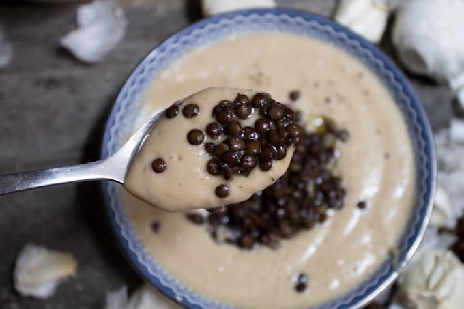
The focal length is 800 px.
Prompt: How big is the soup on spoon at [213, 150] along its longest side, in centimetres? Round it. Answer in a sentence.
Response: From one end to the other, the soup on spoon at [213, 150] is roughly 6 centimeters.

Prompt: How big is the pile of lentil at [285, 197] along its longest side, in centimetres? Round it. Answer in a sentence.
Response: From one end to the other, the pile of lentil at [285, 197] is roughly 7 centimeters.

Prompt: Does the white garlic husk at [41, 271] stretch wider than 6 centimeters? Reply YES or NO.
Response: NO

Prompt: will need to grip the soup on spoon at [213, 150], how wide is it
Use centimetres. Round it. Answer in a sentence.
Response: In reality, the soup on spoon at [213, 150] is 4 centimeters wide.

Prompt: Would you say the soup on spoon at [213, 150] or the white garlic husk at [41, 271] is farther from the camera? Answer in a sentence.
Response: Of the pair the soup on spoon at [213, 150] and the white garlic husk at [41, 271], the one farther out is the white garlic husk.

